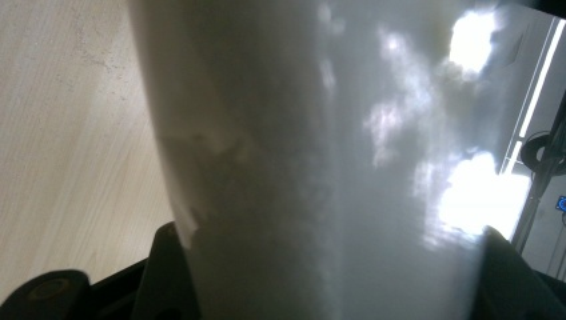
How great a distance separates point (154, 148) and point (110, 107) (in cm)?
8.8

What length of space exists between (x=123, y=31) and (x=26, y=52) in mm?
72

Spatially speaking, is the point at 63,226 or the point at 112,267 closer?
the point at 63,226

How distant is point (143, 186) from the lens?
0.30 metres

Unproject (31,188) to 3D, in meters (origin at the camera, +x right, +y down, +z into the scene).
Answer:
(-0.150, 0.017, 0.172)

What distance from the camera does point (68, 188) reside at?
0.20 m

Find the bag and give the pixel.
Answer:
[321,152]

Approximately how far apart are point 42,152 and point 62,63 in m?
0.05

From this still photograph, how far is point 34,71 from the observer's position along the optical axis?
0.15m

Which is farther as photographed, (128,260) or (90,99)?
(128,260)

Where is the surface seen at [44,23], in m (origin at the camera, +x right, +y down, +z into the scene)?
(-0.123, -0.071, 0.149)

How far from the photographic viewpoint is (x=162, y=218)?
1.242 feet

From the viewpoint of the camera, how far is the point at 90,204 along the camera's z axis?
22.9 centimetres

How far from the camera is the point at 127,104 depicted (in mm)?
235

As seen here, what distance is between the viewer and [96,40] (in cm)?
18.4

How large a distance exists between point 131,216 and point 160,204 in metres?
0.07

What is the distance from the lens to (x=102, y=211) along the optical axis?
248 mm

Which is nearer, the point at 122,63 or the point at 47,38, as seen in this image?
the point at 47,38
